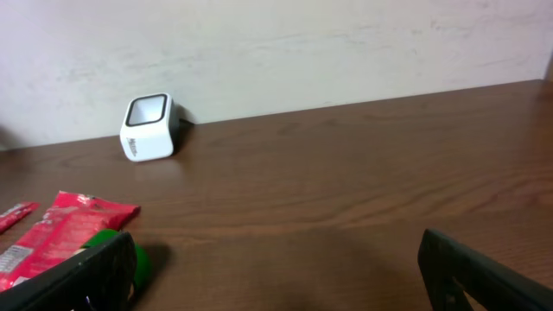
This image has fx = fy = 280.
To move the white cube scanner toward the middle of the image, do I slide it left or right?
A: right
B: left
Answer: A
Which half of the photo, left or right, would you crop off to keep the white cube scanner?
A: right
B: left
Answer: A
If I poke the package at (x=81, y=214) on its left side, will it slide toward the centre of the photo?
A: yes
B: no
Answer: A
